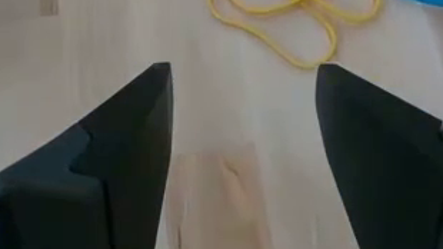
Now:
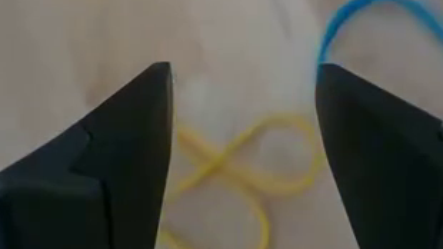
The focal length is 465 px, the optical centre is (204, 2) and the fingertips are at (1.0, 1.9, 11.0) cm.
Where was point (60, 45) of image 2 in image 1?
out of view
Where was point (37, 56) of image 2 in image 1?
out of view
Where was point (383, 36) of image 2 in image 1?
out of view
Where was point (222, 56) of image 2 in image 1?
out of view
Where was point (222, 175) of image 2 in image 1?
[309, 3]
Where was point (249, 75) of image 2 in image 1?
out of view
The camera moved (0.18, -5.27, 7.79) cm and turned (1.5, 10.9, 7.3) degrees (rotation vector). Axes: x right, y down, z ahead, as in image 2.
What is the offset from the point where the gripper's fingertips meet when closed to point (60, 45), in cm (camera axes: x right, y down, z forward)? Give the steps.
Match in image 1: out of view, so can't triangulate
Estimated depth ~ 17.0 cm
Right of the camera = (x - centre x) * depth / focal length = (60 - 204) * 17.0 / 465 = -5.3 cm
Down from the camera = (y - centre y) * depth / focal length = (45 - 2) * 17.0 / 465 = 1.6 cm
From the fingertips = (right, down, depth) - fingertips = (-5.3, 1.6, 17.0) - (1.0, 1.9, 11.0) = (-6.3, -0.3, 6.0) cm
Would the fingertips close on that exact spot? no
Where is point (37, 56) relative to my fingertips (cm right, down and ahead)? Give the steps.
Match in image 1: out of view, so can't triangulate
Estimated depth ~ 16.8 cm
Right of the camera = (x - centre x) * depth / focal length = (37 - 204) * 16.8 / 465 = -6.0 cm
Down from the camera = (y - centre y) * depth / focal length = (56 - 2) * 16.8 / 465 = 2.0 cm
From the fingertips = (right, down, depth) - fingertips = (-6.0, 2.0, 16.8) - (1.0, 1.9, 11.0) = (-7.0, 0.1, 5.8) cm
Would the fingertips close on that exact spot? no
